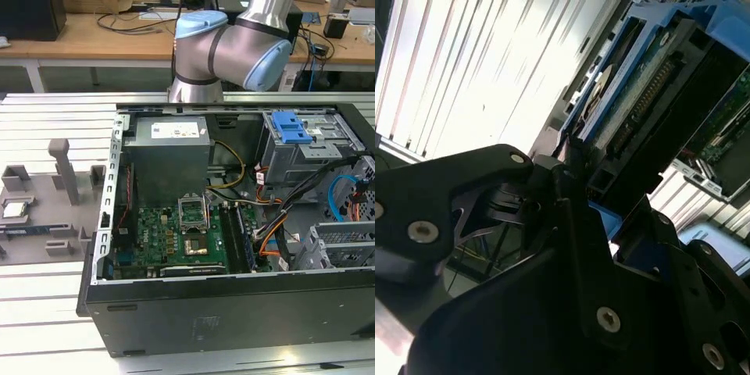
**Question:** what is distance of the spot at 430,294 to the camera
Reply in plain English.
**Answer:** The camera is 0.071 metres from the spot at 430,294.

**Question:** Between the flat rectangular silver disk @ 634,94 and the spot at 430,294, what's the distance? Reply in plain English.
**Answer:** Close to 0.098 metres.

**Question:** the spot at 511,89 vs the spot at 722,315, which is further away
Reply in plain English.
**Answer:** Probably the spot at 511,89.

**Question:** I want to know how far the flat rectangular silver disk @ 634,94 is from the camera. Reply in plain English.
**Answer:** 0.121 metres, roughly.

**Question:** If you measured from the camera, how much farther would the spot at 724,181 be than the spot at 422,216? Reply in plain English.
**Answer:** The spot at 724,181 is farther by 0.491 metres.

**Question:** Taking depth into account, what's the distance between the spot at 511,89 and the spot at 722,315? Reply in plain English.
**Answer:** Around 0.617 metres.

